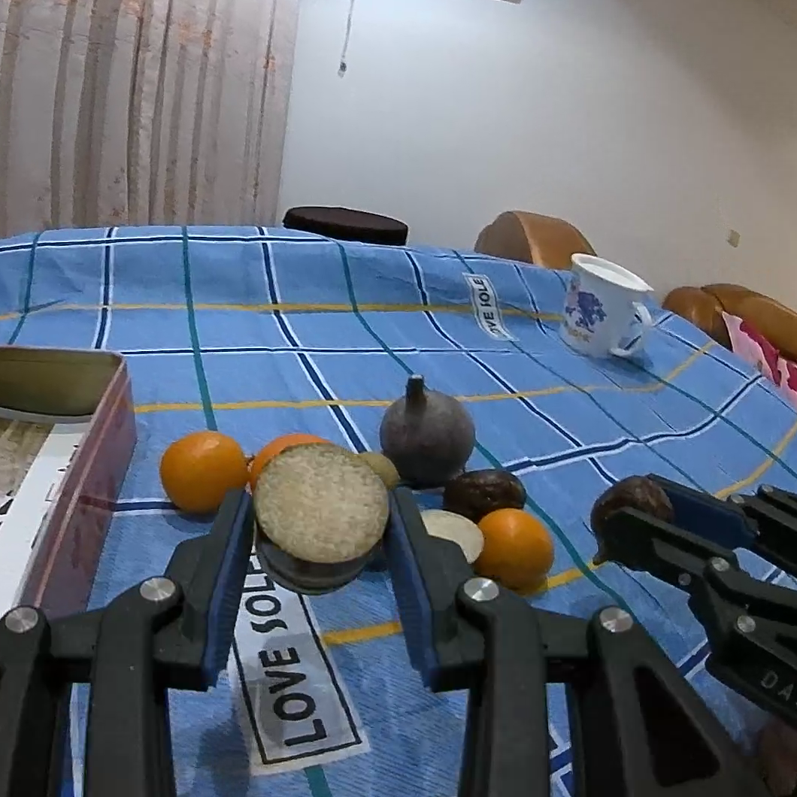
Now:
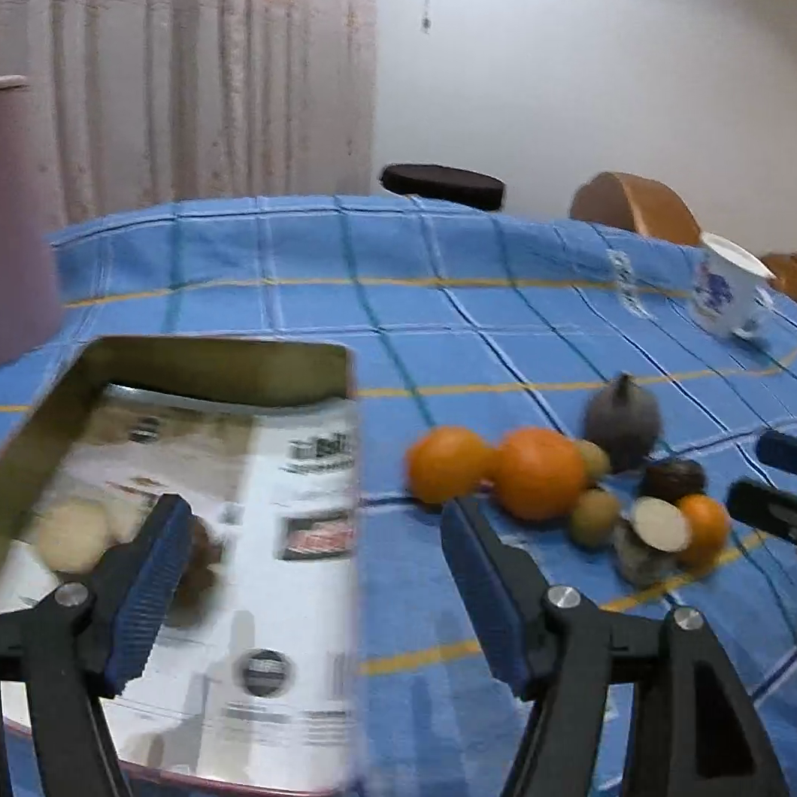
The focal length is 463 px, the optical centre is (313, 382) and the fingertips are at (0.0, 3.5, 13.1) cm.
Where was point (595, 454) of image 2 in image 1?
[381, 465]
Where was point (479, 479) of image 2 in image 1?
[241, 486]
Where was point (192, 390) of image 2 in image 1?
[1, 399]
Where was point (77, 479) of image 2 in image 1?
out of view
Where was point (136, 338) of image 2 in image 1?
out of view
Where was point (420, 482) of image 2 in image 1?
[170, 486]
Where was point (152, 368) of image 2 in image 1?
out of view
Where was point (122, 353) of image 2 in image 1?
out of view
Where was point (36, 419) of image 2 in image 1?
out of view
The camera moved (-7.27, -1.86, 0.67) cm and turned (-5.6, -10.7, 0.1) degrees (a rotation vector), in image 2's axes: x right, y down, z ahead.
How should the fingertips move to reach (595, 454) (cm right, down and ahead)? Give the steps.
Same point in image 1: (381, 465)
Lens distortion: too large to triangulate
Depth ≈ 20.2 cm
Right of the camera ≈ 14.3 cm
Down from the camera ≈ 3.6 cm
Offset = (right, down, depth) - fingertips = (14.3, 3.6, 20.2) - (0.0, 3.5, 13.1) = (14.3, 0.1, 7.1) cm
If I closed now, would that point be between the fingertips? no
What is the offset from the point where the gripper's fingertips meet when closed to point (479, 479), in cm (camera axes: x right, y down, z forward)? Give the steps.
Same point in image 1: (241, 486)
Lens distortion: too large to triangulate
Depth ≈ 19.8 cm
Right of the camera ≈ 7.5 cm
Down from the camera ≈ 4.4 cm
Offset = (right, down, depth) - fingertips = (7.5, 4.4, 19.8) - (0.0, 3.5, 13.1) = (7.5, 0.9, 6.7) cm
If I closed now, would that point be between the fingertips? no
